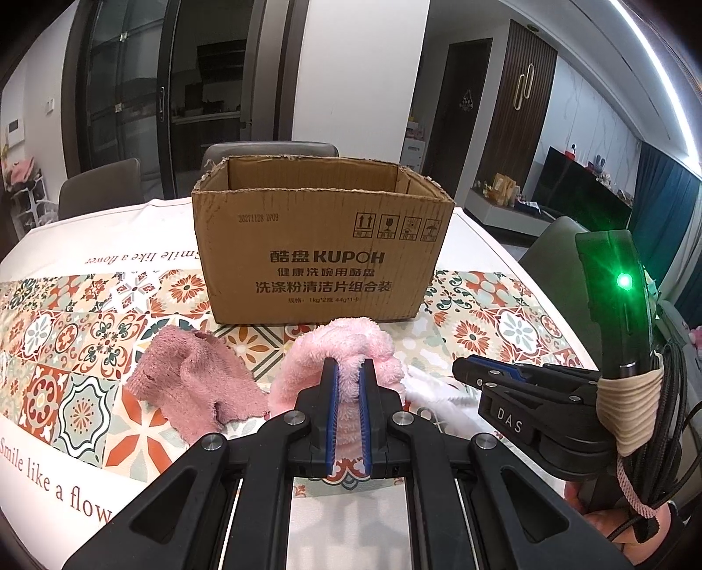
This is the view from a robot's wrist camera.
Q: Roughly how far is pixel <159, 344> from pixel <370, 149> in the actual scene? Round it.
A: Measured in 3D, the distance from pixel <159, 344> to pixel <370, 149> is 141 centimetres.
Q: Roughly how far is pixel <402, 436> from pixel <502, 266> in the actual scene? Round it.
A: Measured in 3D, the distance from pixel <402, 436> to pixel <502, 266> is 51 centimetres.
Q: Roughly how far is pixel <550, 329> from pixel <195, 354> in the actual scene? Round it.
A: Measured in 3D, the distance from pixel <550, 329> to pixel <195, 354> is 49 centimetres.
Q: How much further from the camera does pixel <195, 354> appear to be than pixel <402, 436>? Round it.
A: The extra depth of pixel <195, 354> over pixel <402, 436> is 14 centimetres.
